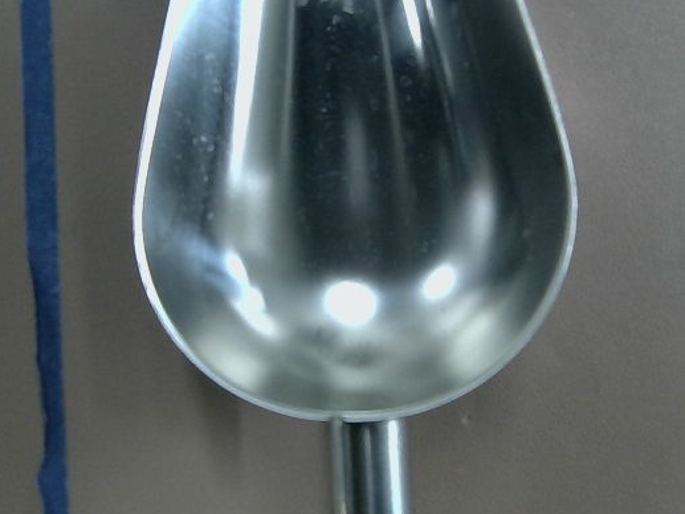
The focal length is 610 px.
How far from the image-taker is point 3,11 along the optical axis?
0.19 m

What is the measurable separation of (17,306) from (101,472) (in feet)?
0.18

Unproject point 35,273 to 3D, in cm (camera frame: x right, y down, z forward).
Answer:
(-9.2, 0.5, 18.7)

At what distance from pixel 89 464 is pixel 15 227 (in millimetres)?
74

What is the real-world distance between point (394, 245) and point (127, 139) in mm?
86

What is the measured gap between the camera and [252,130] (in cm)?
17.0

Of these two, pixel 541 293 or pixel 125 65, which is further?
pixel 125 65

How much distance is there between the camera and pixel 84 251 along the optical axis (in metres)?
0.18

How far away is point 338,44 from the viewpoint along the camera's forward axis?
17.2cm

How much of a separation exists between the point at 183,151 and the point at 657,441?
0.15 meters

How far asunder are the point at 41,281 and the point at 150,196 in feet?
0.17

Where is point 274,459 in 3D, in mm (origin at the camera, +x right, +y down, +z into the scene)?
(-20, 59, 181)

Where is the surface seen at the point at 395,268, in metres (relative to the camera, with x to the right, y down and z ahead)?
(0.015, 0.003, 0.168)

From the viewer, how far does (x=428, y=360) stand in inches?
6.32

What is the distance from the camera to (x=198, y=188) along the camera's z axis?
166 mm

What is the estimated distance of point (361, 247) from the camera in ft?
0.55

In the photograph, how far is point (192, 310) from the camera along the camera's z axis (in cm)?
16.3

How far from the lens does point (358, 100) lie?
0.562ft

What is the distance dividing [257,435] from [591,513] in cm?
9.8

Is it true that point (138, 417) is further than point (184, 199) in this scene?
Yes
